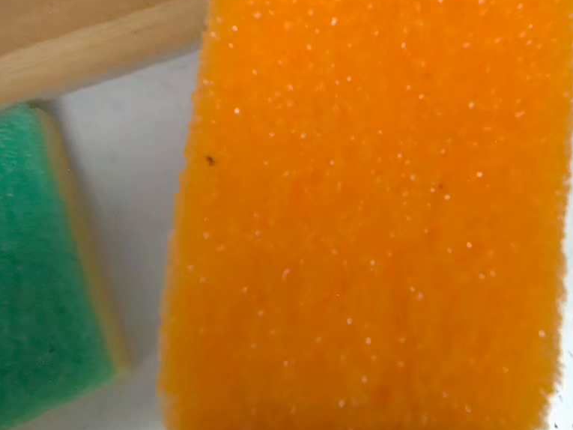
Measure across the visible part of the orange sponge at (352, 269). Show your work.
Real size: about 6.6 cm
Opposite edges: (169, 253), (566, 289)
Apparent size = sqrt((566 - 169)^2 + (289 - 253)^2) = 399 px
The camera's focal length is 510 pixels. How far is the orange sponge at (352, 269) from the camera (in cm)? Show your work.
Depth = focal length * real size / apparent size = 510 * 6.6 / 399 = 8.4 cm
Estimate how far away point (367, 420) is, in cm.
7.9
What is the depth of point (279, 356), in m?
0.08
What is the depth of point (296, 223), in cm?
8.4
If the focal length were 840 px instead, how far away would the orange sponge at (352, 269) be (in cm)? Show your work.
Depth = focal length * real size / apparent size = 840 * 6.6 / 399 = 13.9 cm
